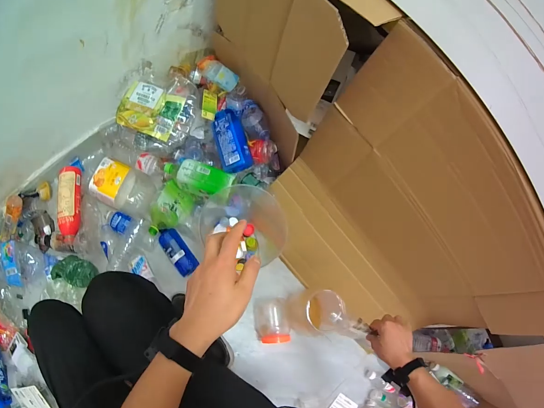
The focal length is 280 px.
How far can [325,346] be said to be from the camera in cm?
81.2

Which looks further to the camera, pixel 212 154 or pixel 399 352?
pixel 212 154

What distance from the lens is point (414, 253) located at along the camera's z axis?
0.643m

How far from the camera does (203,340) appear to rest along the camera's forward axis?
29.2 centimetres

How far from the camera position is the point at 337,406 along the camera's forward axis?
761 mm

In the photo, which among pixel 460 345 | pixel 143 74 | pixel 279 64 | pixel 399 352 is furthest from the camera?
pixel 460 345

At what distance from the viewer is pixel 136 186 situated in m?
0.794

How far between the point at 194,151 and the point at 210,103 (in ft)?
0.523

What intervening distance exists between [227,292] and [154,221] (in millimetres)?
546

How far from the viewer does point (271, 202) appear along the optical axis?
0.861 meters

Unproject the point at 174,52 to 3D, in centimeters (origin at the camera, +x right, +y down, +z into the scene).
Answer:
(-32.0, -46.9, 75.6)

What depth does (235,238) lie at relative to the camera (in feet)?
1.192

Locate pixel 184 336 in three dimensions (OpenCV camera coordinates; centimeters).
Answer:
(-10.7, 14.7, 29.2)

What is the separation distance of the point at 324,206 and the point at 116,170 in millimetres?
641

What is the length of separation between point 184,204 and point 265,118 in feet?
1.144

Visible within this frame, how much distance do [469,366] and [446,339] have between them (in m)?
0.164

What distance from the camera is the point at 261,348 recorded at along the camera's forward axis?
2.553 ft

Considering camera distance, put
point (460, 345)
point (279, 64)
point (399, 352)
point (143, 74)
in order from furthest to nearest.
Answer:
1. point (460, 345)
2. point (143, 74)
3. point (279, 64)
4. point (399, 352)

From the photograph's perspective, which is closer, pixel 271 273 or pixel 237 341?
pixel 237 341

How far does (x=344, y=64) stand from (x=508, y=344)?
0.883 meters

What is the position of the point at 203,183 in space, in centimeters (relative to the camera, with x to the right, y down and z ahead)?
(-18.3, -5.6, 74.5)

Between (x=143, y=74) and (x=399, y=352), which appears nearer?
(x=399, y=352)

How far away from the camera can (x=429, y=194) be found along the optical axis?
504 mm
